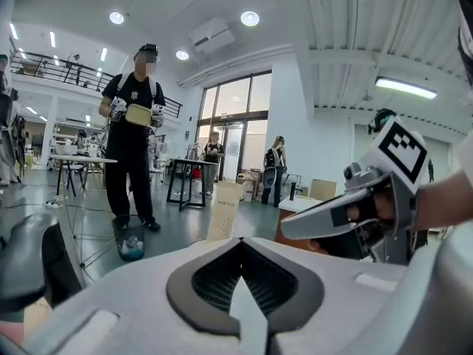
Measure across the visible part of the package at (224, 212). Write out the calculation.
Physical size ≈ 4.8 cm
Edges: (211, 209), (235, 216)
Size in the image = sqrt((235 - 211)^2 + (216 - 209)^2) = 25 px
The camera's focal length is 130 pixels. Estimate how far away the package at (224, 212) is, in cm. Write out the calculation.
Distance from the camera = focal length * physical size / size in the image = 130 * 4.8 / 25 = 25.0 cm
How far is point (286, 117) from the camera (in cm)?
341.3
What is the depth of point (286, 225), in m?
0.136
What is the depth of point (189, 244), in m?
1.046
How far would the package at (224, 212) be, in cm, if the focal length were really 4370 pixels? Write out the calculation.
Distance from the camera = focal length * physical size / size in the image = 4370 * 4.8 / 25 = 839.0 cm
